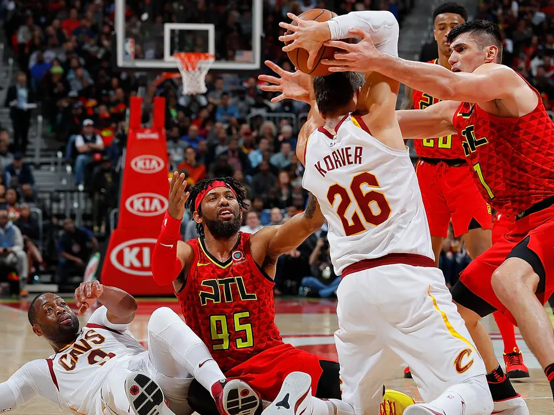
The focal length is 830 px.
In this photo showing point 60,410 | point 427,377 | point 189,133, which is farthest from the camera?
point 189,133

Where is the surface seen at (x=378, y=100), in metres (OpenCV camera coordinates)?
(0.49, -0.51, 3.99)

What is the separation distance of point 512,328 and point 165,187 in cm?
812

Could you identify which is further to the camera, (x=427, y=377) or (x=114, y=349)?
(x=114, y=349)

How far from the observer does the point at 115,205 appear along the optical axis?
54.9 feet

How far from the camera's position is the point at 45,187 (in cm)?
1868

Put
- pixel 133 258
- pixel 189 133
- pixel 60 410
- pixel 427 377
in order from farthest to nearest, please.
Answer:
pixel 189 133
pixel 133 258
pixel 60 410
pixel 427 377

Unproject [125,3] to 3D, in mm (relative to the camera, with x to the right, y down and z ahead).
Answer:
(-2594, -3502, 14064)

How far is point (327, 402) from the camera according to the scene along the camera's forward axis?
437 centimetres

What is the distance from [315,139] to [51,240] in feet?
43.5

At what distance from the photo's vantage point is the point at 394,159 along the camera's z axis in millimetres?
3874

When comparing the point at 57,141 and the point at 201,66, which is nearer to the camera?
the point at 201,66

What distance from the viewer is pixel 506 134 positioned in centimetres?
466

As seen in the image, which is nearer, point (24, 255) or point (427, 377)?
point (427, 377)

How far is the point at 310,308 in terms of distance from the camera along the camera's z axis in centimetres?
1274

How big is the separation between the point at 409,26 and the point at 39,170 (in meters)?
11.3

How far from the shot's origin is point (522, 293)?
429cm

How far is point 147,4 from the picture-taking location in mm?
14911

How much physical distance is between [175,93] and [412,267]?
633 inches

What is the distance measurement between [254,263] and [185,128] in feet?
46.6

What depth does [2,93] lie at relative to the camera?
69.6 feet

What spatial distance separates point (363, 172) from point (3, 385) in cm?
253

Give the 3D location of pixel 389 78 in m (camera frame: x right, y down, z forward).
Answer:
(0.55, -0.63, 4.04)
